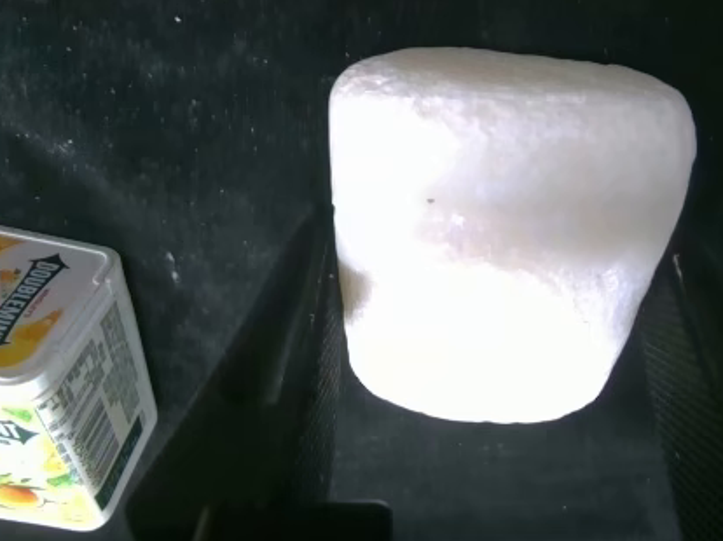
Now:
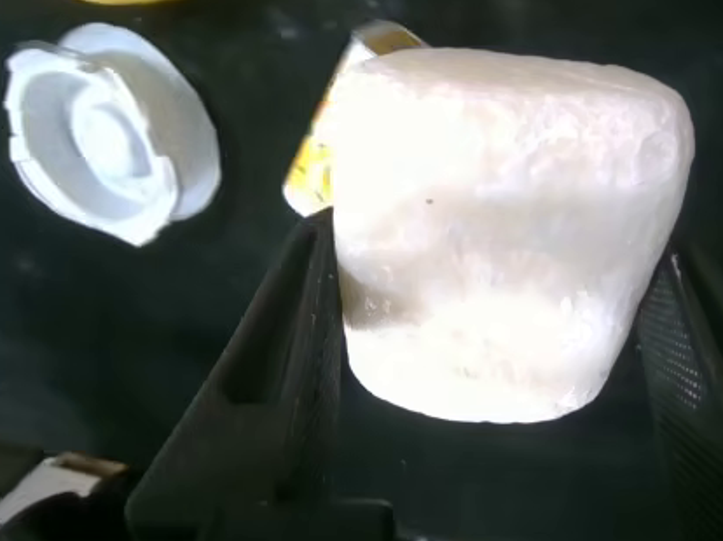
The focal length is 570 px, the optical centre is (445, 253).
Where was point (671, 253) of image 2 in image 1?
on the gripper
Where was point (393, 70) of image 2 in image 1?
moved
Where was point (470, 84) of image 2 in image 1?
moved
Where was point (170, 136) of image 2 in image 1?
out of view
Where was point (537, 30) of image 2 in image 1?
[134, 164]
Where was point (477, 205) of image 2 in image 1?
moved
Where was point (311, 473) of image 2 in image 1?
on the gripper
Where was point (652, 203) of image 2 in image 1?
moved
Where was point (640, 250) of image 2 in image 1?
moved
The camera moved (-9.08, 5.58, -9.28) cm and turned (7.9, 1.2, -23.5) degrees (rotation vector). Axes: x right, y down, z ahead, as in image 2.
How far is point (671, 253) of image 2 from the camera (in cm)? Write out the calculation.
Same point in image 1: it moves with the camera, so can't triangulate
Estimated depth ~ 11.3 cm
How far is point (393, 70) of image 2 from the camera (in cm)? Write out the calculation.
Same point in image 1: it moved, so can't triangulate
Estimated depth ~ 9.7 cm
